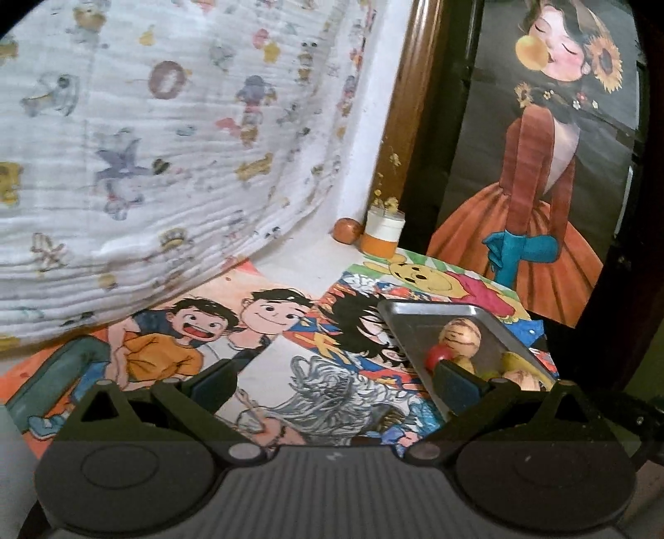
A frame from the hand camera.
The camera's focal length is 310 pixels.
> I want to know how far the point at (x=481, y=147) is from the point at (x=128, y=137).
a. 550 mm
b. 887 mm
b.
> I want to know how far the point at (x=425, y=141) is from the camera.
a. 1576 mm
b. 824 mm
b.
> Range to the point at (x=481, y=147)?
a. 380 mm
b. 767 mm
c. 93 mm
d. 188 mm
b.
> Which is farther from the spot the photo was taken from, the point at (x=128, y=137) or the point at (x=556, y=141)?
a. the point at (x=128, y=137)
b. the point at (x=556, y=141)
b.
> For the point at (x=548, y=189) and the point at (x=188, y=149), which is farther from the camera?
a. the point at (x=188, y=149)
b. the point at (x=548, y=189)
b.
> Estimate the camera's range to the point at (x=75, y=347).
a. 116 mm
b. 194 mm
b.
